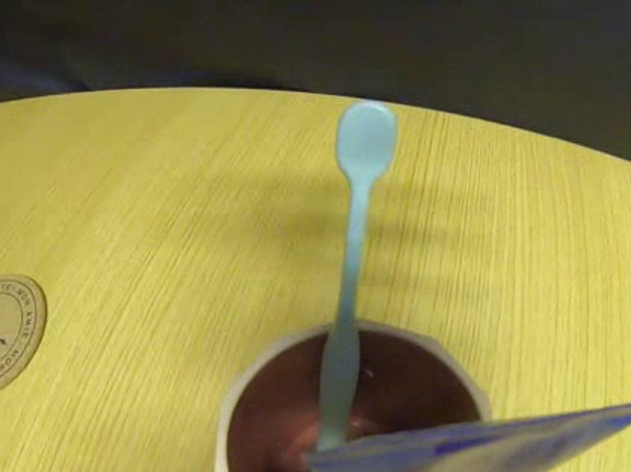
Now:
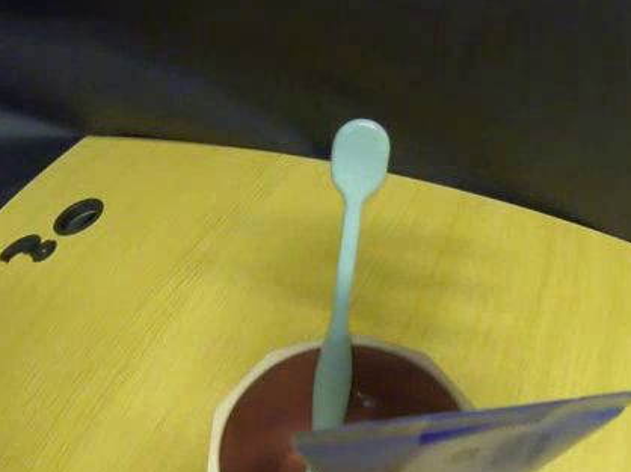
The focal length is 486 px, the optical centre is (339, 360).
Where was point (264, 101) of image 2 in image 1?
[13, 55]
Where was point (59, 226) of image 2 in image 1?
out of view
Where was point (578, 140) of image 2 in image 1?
[225, 8]
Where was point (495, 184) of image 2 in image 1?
[195, 74]
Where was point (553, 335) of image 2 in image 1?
[224, 182]
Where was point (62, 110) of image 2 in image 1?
out of view
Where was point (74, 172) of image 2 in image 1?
out of view
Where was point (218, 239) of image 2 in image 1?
out of view
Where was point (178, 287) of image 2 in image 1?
out of view
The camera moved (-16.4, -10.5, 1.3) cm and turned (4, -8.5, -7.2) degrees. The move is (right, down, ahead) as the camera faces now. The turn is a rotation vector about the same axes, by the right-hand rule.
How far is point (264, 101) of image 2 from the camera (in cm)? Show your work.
Same point in image 1: (13, 55)
Lens distortion: too large to triangulate
Estimated depth ≈ 35.0 cm
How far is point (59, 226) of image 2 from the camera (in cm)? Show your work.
Same point in image 1: out of view, so can't triangulate
Estimated depth ≈ 41.8 cm
